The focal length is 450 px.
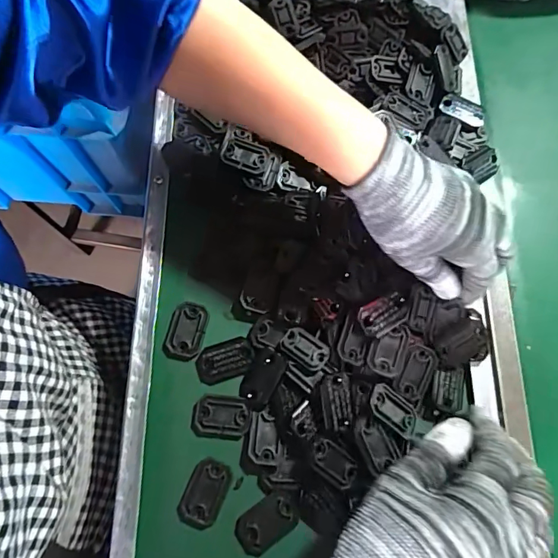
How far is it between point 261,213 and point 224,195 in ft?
0.122

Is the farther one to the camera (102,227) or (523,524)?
(102,227)

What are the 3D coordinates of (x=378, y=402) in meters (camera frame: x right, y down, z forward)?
(0.072, 0.089, 0.337)

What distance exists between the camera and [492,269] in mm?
309

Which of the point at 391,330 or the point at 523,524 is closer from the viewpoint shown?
the point at 523,524

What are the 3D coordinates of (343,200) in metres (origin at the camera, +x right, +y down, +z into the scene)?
(0.051, -0.063, 0.359)

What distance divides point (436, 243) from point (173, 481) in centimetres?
24.9

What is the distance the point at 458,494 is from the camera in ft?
0.808

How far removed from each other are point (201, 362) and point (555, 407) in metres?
0.282

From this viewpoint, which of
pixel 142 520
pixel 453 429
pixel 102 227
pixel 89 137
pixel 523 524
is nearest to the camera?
pixel 523 524

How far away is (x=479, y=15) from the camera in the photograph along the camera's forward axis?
465 mm

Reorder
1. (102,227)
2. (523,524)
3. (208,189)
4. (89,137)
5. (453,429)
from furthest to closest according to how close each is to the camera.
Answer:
(102,227)
(89,137)
(208,189)
(453,429)
(523,524)

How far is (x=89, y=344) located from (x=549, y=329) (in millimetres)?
426

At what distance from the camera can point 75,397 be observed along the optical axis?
391 mm

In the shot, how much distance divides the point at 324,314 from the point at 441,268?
0.092 meters

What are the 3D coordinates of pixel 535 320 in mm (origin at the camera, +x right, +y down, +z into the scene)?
(214, 34, 383)

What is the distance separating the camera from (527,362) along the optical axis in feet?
1.214

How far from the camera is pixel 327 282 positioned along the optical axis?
0.356 metres

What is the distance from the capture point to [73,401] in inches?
15.32

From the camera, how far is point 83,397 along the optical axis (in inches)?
15.66

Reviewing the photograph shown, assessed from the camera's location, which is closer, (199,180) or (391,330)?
(391,330)

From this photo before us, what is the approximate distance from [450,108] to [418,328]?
0.675 ft

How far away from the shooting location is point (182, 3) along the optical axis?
253mm
